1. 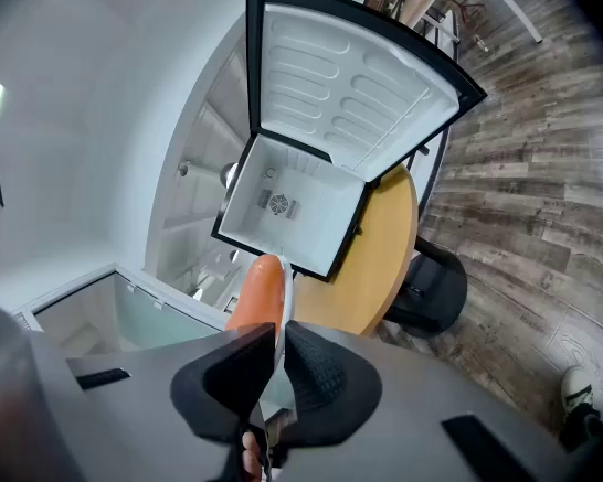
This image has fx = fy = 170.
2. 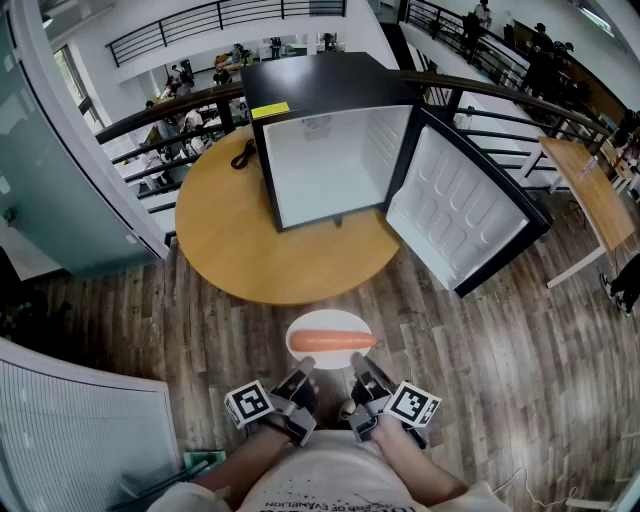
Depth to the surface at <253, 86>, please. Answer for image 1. 31.8 centimeters
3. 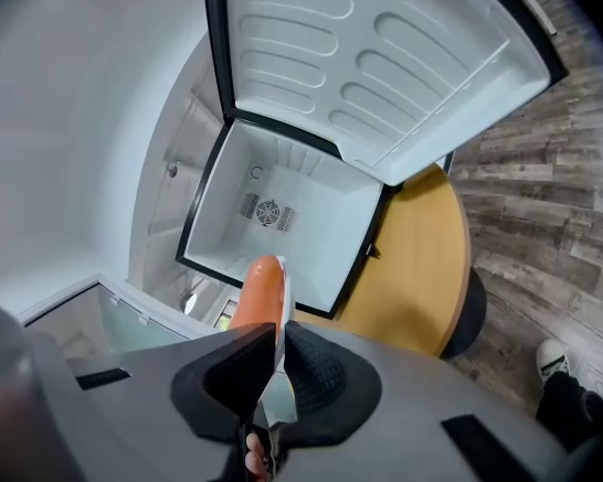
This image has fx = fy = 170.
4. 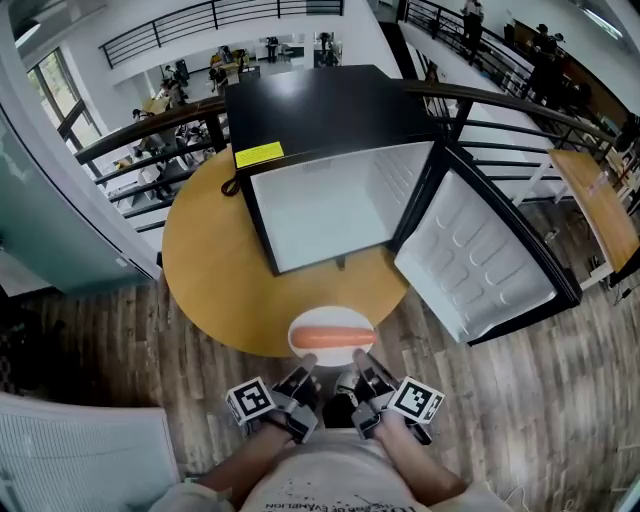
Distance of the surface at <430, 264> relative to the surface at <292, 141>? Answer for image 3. 39.7 centimeters
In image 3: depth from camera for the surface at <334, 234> 60.1 centimeters
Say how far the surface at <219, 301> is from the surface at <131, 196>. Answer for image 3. 407.0 centimeters
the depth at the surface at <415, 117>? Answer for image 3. 21.6 centimeters
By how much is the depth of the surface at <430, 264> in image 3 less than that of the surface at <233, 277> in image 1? 412.5 centimeters
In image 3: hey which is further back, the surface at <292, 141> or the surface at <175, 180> the surface at <175, 180>
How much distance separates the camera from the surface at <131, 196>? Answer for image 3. 91.3 centimeters
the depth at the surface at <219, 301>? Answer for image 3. 425.8 centimeters
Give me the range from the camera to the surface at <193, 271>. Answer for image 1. 364.2 centimeters
